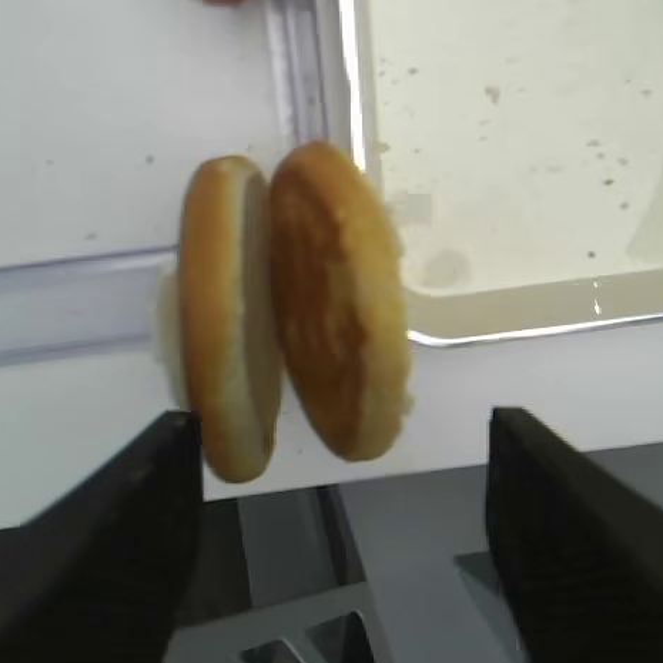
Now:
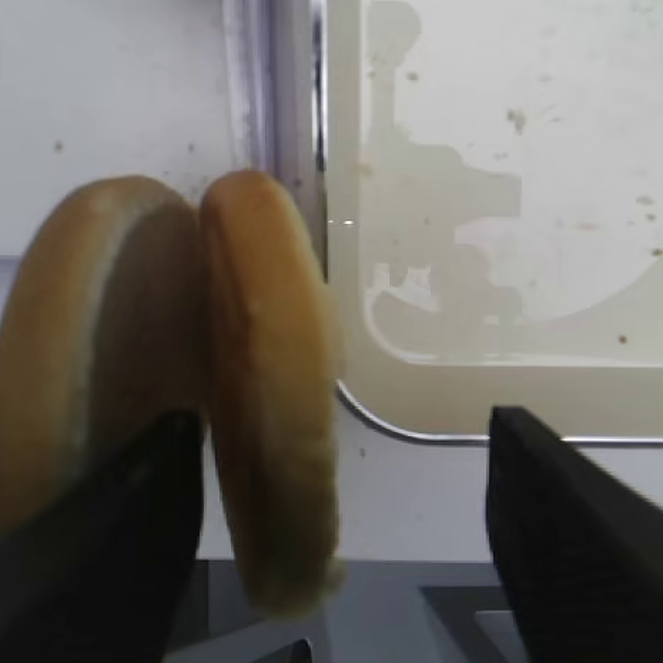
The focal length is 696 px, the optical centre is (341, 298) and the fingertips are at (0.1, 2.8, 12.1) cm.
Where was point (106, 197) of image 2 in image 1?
[226, 163]
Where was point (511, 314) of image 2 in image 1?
[503, 247]
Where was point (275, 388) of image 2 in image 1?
[365, 260]
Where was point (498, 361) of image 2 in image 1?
[497, 285]
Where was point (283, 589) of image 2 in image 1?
[373, 418]
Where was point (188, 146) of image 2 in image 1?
[247, 146]
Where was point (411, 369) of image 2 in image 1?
[434, 300]
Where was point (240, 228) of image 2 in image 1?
[318, 171]
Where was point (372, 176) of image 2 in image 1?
[389, 150]
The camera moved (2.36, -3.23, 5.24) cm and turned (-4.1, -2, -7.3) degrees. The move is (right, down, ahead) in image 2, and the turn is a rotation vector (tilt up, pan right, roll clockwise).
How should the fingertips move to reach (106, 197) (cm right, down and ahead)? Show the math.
In image 1: (226, 163)
Lens distortion: small
Without the rotation = (226, 163) rotated by (4.1, 2, 7.3) degrees = (270, 99)
Disparity in x = 270 - 106 = 164 px
Pixels from centre = 270 - 341 = -71 px
Depth = (focal length * move right - pixels from centre * move ahead) / disparity = (696 * 2.36 - (-71) * 5.24) / 164 = (1642.56 - (-372.04)) / 164 = 2014.6 / 164 = 12.3 cm
Right of the camera = (x - centre x) * depth / focal length = (106 - 341) * 12.3 / 696 = -4.2 cm
Down from the camera = (y - centre y) * depth / focal length = (197 - 298) * 12.3 / 696 = -1.8 cm
Offset = (right, down, depth) - fingertips = (-4.2, -1.8, 12.3) - (0.1, 2.8, 12.1) = (-4.3, -4.6, 0.2) cm
Is that point where the fingertips would close? no
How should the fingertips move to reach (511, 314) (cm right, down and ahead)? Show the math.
In image 1: (503, 247)
Lens distortion: small
Without the rotation = (503, 247) rotated by (4.1, 2, 7.3) degrees = (538, 219)
Disparity in y = 219 - 314 = -95 px
Pixels from centre = 219 - 298 = -79 px
Depth = (focal length * move down - pixels from centre * move ahead) / disparity = (696 * (-3.23) - (-79) * 5.24) / (-95) = (-2248.08 - (-413.96)) / (-95) = -1834.12 / (-95) = 19.3 cm
Right of the camera = (x - centre x) * depth / focal length = (511 - 341) * 19.3 / 696 = 4.7 cm
Down from the camera = (y - centre y) * depth / focal length = (314 - 298) * 19.3 / 696 = 0.4 cm
Offset = (right, down, depth) - fingertips = (4.7, 0.4, 19.3) - (0.1, 2.8, 12.1) = (4.6, -2.4, 7.2) cm
Is that point where the fingertips would close? no
